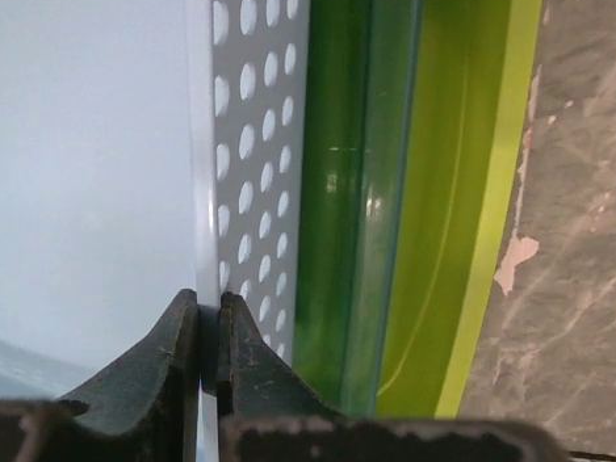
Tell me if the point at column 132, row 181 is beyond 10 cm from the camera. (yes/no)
Yes

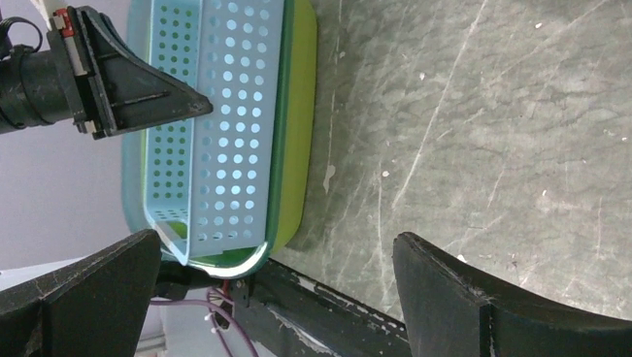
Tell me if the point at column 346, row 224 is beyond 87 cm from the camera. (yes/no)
No

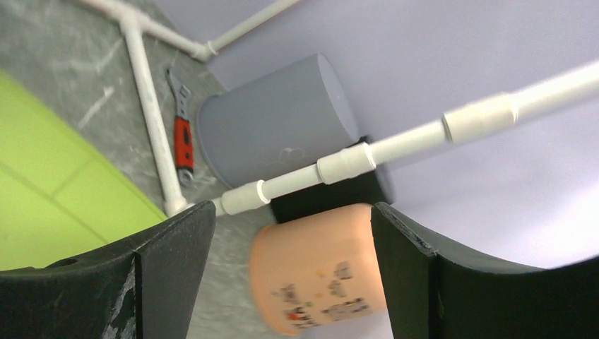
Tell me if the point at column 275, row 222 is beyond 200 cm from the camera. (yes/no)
No

